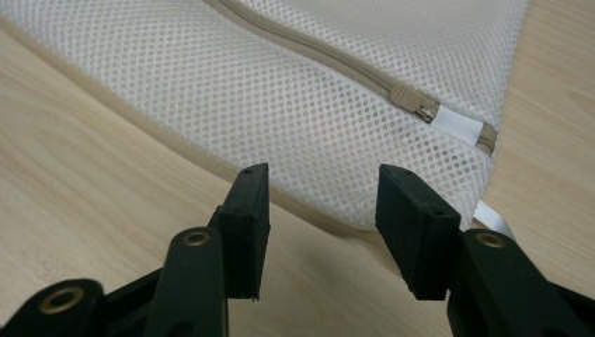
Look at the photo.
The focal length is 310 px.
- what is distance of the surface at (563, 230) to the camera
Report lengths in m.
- I'd estimate 0.154 m.
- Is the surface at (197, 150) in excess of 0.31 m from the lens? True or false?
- false
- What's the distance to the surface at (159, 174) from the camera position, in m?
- The camera is 0.137 m from the surface at (159, 174).
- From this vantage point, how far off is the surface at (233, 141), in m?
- Approximately 0.145 m.
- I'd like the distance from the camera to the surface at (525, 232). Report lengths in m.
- It's about 0.152 m away.
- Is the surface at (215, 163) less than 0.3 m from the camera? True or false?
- true
